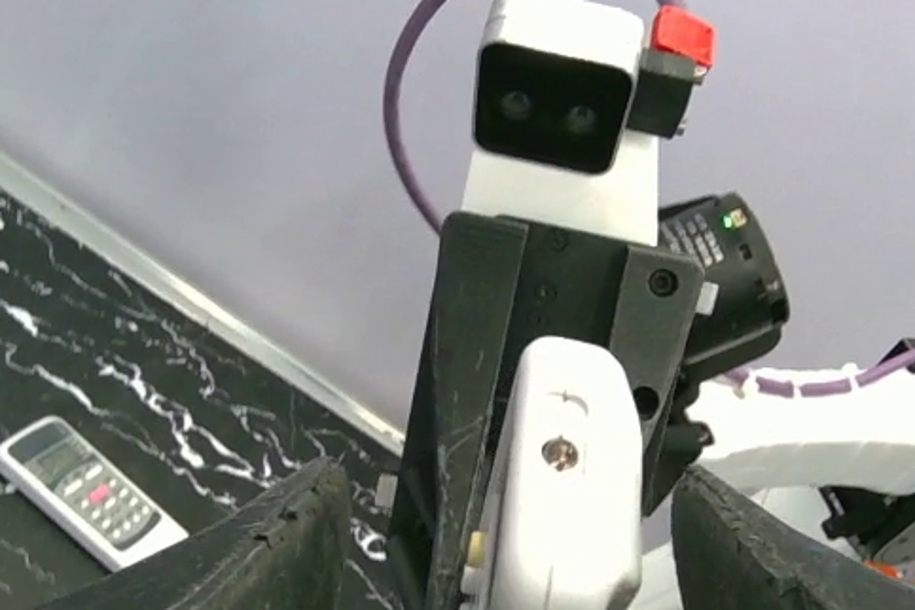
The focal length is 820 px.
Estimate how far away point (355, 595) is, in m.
0.666
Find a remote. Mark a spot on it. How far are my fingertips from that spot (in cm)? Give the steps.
Where the fingertips would meet: pixel (506, 473), depth: about 14.9 cm
Remote: pixel (52, 463), depth: about 54.5 cm
Forward = object depth - fingertip depth = 54.5 - 14.9 = 39.6 cm
Right of the fingertips: about -31.1 cm
Down from the fingertips: about 4.1 cm
Total distance = sqrt(forward^2 + right^2 + down^2) = sqrt(39.6^2 + (-31.1)^2 + 4.1^2) = 50.5 cm
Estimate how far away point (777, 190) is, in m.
0.685
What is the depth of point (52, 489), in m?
0.533
